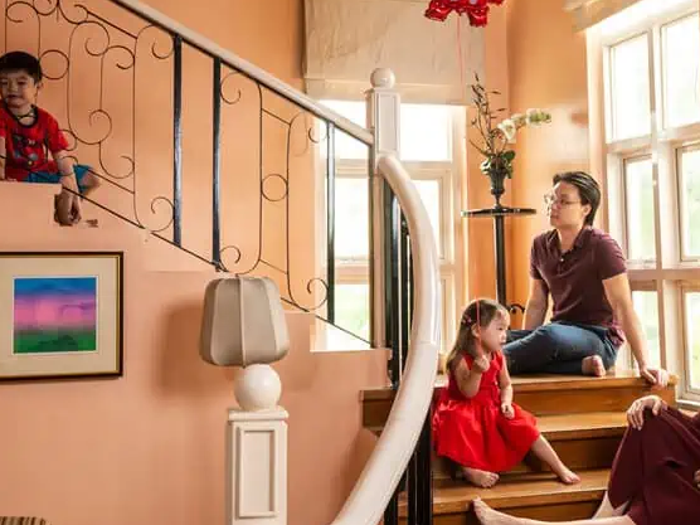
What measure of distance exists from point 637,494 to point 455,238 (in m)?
2.47

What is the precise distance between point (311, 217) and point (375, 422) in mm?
1890

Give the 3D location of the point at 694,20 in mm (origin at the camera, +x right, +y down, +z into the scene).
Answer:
(1523, -1069, 4009)

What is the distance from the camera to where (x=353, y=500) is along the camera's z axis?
81.0 inches

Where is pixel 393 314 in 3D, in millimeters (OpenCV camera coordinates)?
(152, 179, 3225)

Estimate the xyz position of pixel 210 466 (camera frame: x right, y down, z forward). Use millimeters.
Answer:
(-466, 683, 3136)

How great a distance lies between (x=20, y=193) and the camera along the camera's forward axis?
292 centimetres

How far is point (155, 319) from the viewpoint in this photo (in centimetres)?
307

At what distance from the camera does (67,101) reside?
14.9 ft

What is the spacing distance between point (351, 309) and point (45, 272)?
2483mm

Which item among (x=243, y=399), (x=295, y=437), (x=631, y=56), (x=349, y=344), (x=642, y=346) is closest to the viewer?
(x=243, y=399)

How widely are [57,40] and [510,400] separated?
2852 mm

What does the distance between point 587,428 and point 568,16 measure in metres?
2.34

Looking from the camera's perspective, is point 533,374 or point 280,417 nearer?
point 280,417

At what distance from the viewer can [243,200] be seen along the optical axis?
15.7ft

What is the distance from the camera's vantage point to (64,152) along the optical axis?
355 cm

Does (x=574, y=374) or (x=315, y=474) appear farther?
(x=574, y=374)

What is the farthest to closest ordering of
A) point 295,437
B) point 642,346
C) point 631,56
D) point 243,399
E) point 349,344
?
1. point 349,344
2. point 631,56
3. point 642,346
4. point 295,437
5. point 243,399

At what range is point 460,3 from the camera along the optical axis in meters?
3.24

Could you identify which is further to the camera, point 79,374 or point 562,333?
point 562,333

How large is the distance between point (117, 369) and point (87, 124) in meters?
1.96

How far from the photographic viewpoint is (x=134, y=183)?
179 inches

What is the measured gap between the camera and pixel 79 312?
2.96m
